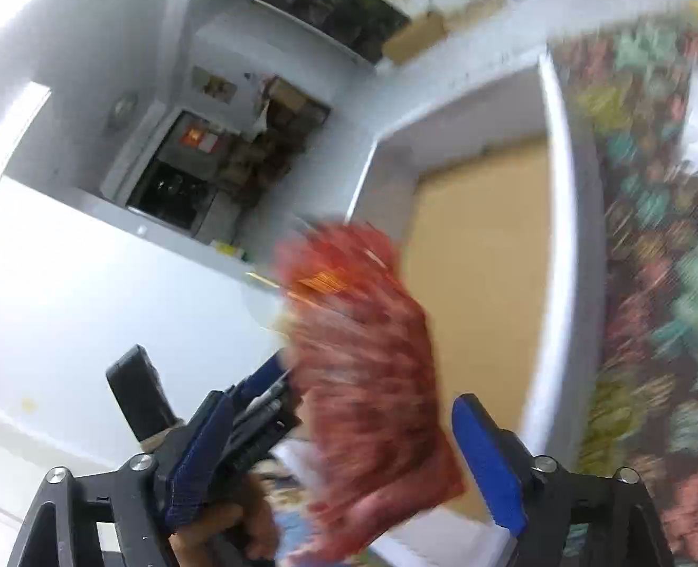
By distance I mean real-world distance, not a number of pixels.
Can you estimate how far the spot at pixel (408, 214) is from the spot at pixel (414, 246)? 5.7 cm or so.
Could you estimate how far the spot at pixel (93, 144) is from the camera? I'd say 264.3 cm.
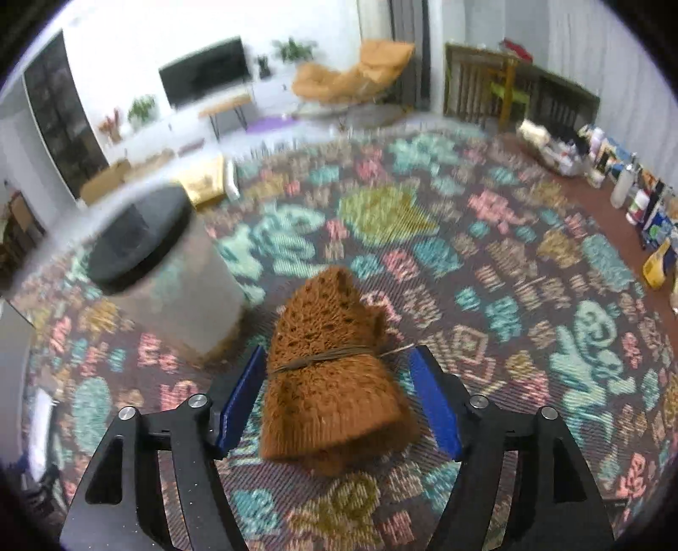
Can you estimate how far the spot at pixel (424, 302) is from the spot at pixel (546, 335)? 12.0 cm or so.
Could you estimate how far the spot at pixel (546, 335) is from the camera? I'd say 16.9 cm.
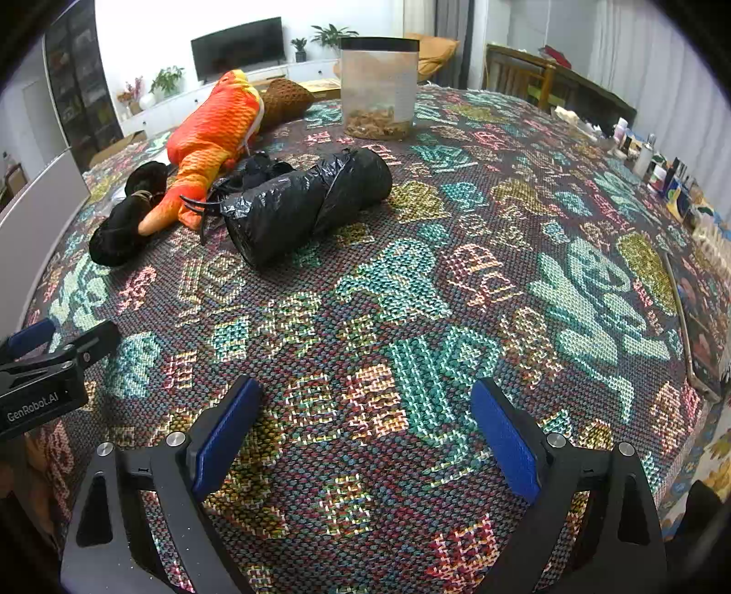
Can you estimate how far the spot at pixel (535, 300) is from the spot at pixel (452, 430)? 9.0 cm or so.
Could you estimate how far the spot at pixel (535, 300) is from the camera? I'd say 14.1 cm.
